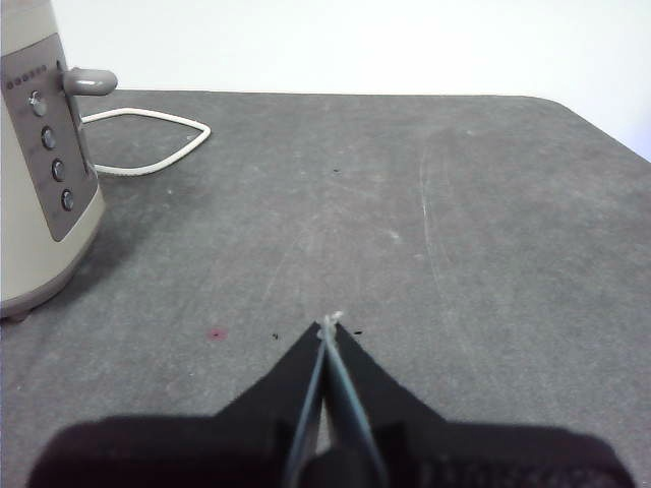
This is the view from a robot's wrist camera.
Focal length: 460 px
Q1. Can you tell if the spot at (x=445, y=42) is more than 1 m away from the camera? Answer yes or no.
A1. No

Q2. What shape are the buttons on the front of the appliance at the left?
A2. Round

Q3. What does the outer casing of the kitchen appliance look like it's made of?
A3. Plastic

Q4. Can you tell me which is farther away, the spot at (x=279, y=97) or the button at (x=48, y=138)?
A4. spot at (x=279, y=97)

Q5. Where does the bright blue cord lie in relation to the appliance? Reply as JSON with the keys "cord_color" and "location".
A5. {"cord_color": "white, not bright blue", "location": "on the table, looping out to the right of the appliance"}

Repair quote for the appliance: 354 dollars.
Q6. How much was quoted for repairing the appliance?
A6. 354 dollars

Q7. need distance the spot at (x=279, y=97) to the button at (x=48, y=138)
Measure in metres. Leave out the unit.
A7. 0.464

